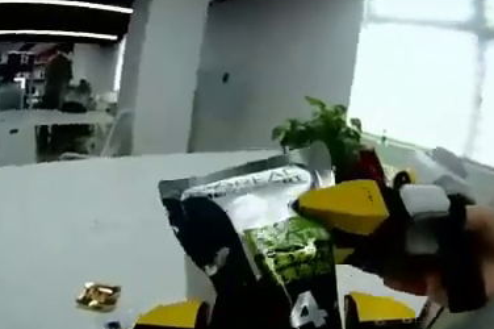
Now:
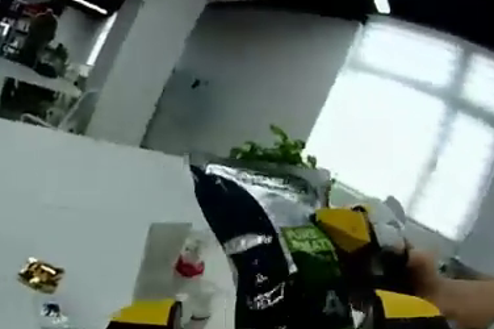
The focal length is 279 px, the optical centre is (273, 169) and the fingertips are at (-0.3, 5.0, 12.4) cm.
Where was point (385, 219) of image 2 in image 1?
[430, 176]
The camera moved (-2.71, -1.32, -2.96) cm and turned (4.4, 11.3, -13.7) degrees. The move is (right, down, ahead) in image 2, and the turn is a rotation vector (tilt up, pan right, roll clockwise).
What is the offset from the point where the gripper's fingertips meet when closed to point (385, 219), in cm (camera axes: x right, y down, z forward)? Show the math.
Same point in image 1: (430, 176)
Lens distortion: too large to triangulate
Estimated depth ≈ 27.0 cm
Right of the camera ≈ 11.7 cm
Down from the camera ≈ 5.2 cm
From the fingertips = (right, down, depth) - fingertips = (11.7, 5.2, 27.0) - (-0.3, 5.0, 12.4) = (12.0, 0.2, 14.6) cm
If I closed now, would that point be between the fingertips? no
